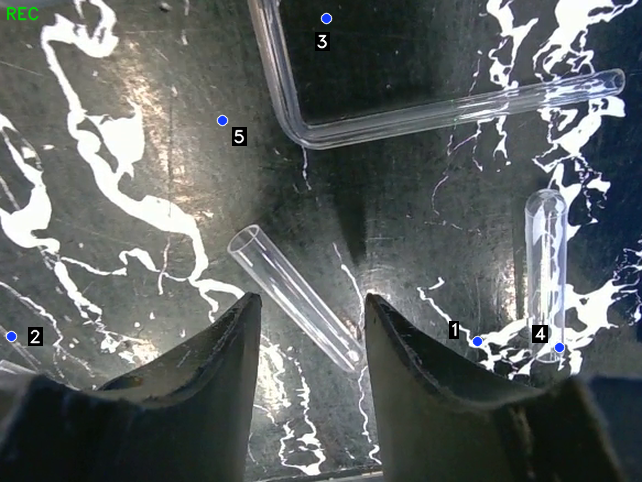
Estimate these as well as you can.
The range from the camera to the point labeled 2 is 0.172 m.
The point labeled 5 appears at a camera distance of 0.128 m.
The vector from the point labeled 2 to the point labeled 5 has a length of 0.130 m.
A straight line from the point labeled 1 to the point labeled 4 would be 0.038 m long.
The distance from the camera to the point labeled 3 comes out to 0.114 m.
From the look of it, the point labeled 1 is 0.182 m from the camera.
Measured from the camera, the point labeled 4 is 0.185 m away.
